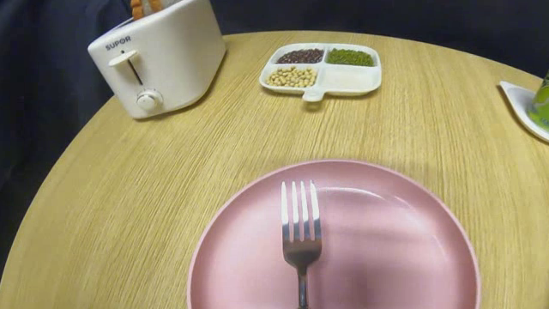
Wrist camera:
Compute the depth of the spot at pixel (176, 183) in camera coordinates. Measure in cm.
29 cm.
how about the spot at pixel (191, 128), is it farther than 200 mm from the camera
Yes.
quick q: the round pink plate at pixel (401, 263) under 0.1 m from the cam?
No.
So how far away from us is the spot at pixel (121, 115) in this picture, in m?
0.43 m.
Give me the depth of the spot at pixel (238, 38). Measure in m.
0.60 m.
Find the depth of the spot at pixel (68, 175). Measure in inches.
14 in.
